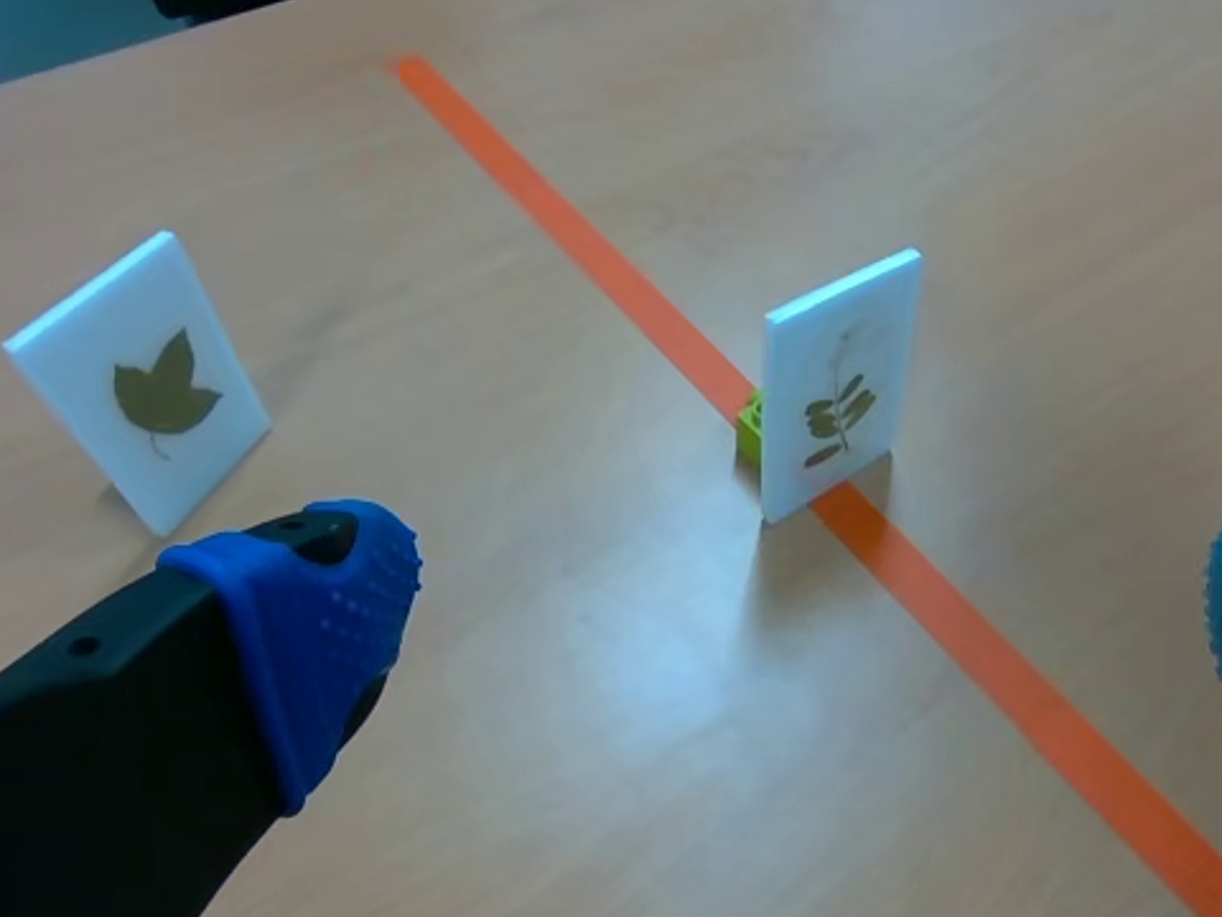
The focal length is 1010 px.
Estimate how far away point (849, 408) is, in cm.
35.4
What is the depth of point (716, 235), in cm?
45.7
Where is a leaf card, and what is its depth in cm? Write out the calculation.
Pixel: (133, 365)
Edge pixels: (80, 443), (225, 334)
Size in the image = sqrt((225 - 80)**2 + (443 - 334)**2) = 181 px
Actual size ~ 6.1 cm
Depth = focal length * actual size / size in the image = 1010 * 6.1 / 181 = 34.0 cm
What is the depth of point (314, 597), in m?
0.09
